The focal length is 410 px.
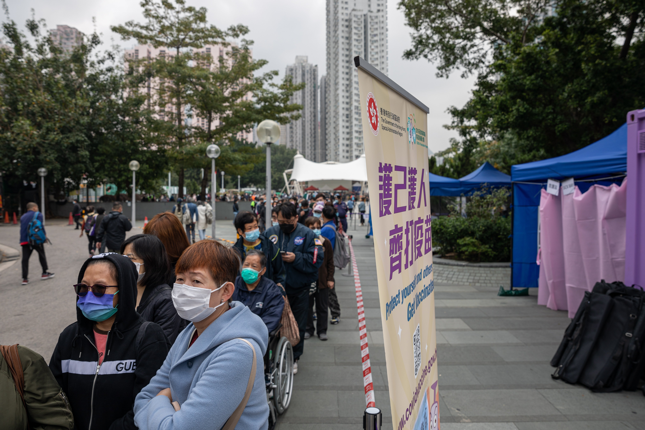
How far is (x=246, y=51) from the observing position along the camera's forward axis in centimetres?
2622

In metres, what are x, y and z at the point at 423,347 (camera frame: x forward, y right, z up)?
(2.06, 0.51, -0.67)

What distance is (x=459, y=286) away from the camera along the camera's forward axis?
9.44m

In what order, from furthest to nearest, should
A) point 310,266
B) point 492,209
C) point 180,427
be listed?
1. point 492,209
2. point 310,266
3. point 180,427

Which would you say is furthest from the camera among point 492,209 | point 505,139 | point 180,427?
point 505,139

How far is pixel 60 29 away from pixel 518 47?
2623 inches

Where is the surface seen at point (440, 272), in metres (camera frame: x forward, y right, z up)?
(10.53, 3.04, -1.48)

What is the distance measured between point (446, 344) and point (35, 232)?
342 inches

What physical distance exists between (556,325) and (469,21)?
35.2ft

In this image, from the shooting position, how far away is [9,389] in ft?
4.94

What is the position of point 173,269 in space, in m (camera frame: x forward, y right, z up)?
(3.01, -1.10, -0.41)

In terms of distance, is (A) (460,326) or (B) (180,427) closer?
(B) (180,427)

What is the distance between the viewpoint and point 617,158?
5.68 meters

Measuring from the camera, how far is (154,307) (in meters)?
2.39

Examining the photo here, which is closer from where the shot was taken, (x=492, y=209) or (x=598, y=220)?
(x=598, y=220)

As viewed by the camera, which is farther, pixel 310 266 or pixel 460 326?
pixel 460 326

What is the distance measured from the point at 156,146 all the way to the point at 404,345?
104 ft

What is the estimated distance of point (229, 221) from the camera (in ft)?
98.3

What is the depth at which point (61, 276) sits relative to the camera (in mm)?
10094

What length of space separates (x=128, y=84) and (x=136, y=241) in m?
29.8

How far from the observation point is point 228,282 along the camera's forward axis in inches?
66.7

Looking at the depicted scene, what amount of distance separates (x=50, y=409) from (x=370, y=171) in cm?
156

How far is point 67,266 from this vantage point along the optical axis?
453 inches
